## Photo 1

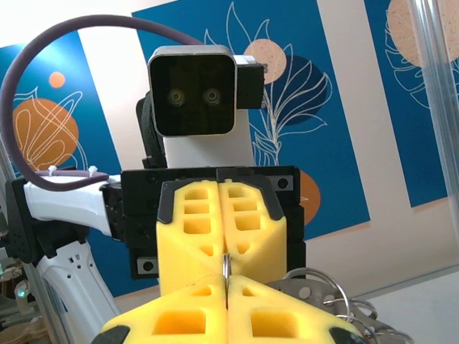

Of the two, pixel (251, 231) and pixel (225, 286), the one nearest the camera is pixel (225, 286).
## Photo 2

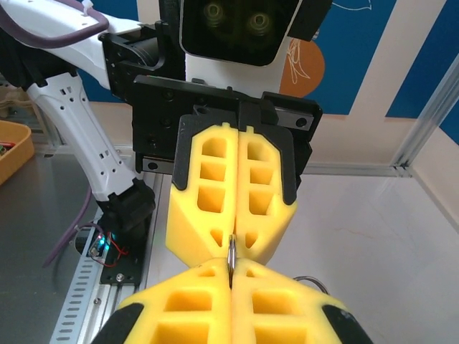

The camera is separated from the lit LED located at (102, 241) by 53.3 centimeters.
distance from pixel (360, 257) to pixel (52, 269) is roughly 60.1 centimeters
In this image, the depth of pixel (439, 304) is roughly 52.5 centimeters.
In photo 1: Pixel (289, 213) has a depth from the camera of 18.6 centimeters.
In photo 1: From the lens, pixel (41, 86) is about 69.1 centimeters away.
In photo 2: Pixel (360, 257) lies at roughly 58.6 centimeters from the camera.
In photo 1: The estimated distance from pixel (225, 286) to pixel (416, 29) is 87.7 centimeters.
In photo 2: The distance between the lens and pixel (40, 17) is 29.4 centimeters.
